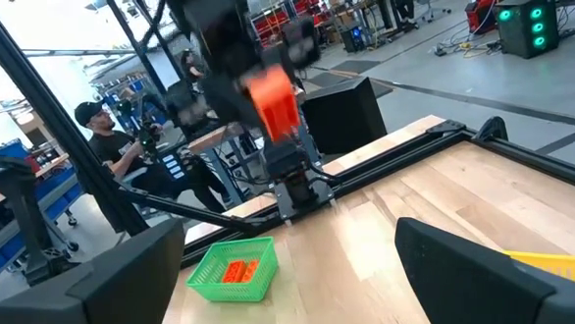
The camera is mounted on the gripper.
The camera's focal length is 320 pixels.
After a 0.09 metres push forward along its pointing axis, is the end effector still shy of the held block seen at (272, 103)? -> Yep.
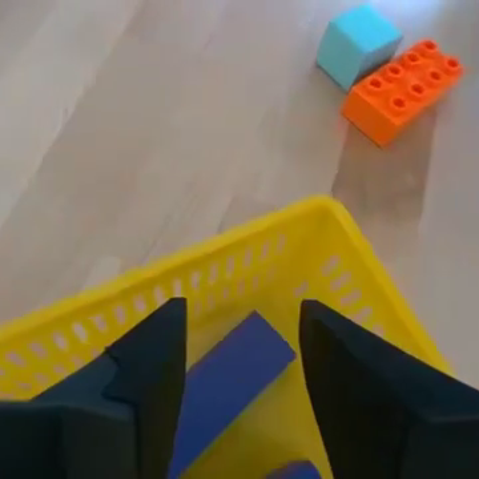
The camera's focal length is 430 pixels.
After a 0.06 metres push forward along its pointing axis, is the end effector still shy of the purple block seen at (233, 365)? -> Nope.
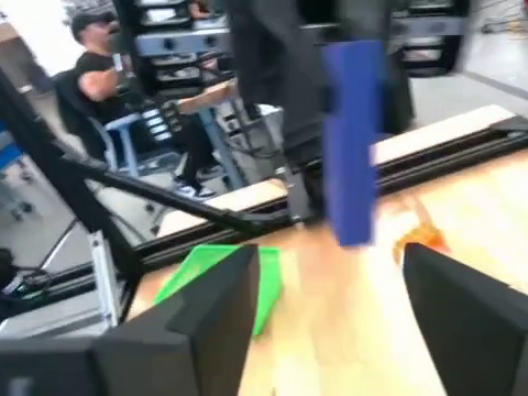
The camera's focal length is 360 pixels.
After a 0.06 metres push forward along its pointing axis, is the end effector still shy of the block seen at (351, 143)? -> Nope.
